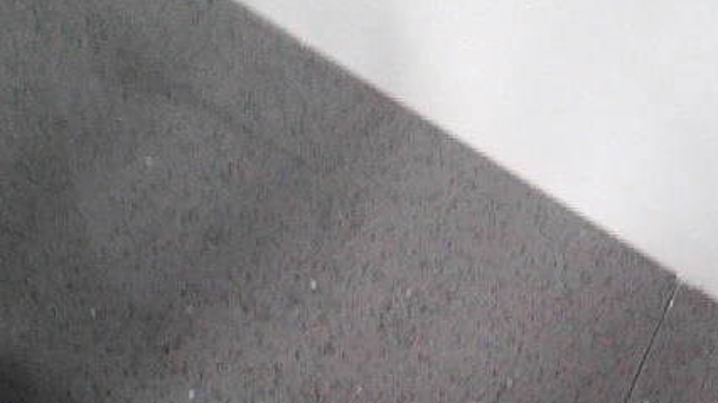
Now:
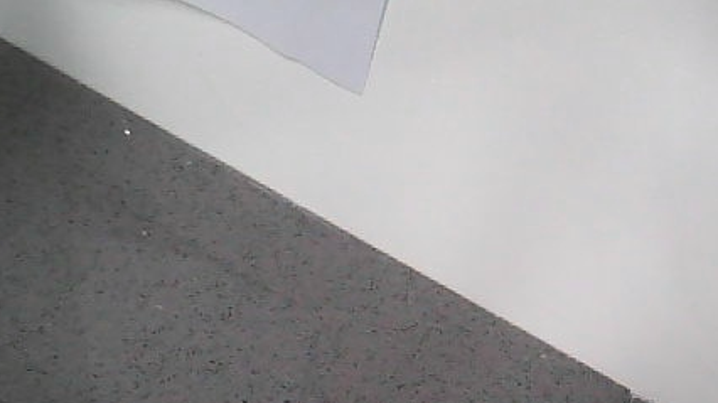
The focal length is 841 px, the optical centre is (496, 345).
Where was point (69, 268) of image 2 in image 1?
[44, 113]
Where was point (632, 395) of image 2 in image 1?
[680, 280]
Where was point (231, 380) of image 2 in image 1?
[234, 251]
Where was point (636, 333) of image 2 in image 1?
[693, 211]
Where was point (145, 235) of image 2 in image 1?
[131, 75]
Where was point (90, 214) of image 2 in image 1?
[66, 48]
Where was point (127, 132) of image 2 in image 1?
out of view
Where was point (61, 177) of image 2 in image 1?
[31, 2]
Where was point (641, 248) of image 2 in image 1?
[711, 112]
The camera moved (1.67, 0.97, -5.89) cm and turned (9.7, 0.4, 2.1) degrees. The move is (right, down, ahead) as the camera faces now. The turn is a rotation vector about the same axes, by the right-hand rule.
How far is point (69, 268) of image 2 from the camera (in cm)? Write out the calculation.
In image 1: (44, 113)
Lens distortion: small
Corrected for the turn = (44, 113) rotated by (-9.7, -0.4, -2.1) degrees = (45, 276)
Disparity in x = 45 − 69 = -24 px
Pixels from centre = 45 − 496 = -451 px
Depth = (focal length × move right − pixels from centre × move ahead) ÷ disparity = (841 × 1.67 − (-451) × (-5.89)) ÷ (-24) = (1404.47 − 2656.39) ÷ (-24) = -1251.92 ÷ (-24) = 52.2 cm
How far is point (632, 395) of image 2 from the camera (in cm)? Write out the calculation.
In image 1: (680, 280)
Lens distortion: small
Corrected for the turn = (680, 280) rotated by (-9.7, -0.4, -2.1) degrees = (674, 416)
Disparity in x = 674 − 632 = 42 px
Pixels from centre = 674 − 496 = 178 px
Depth = (focal length × move right − pixels from centre × move ahead) ÷ disparity = (841 × 1.67 − 178 × (-5.89)) ÷ 42 = (1404.47 − (-1048.42)) ÷ 42 = 2452.89 ÷ 42 = 58.4 cm
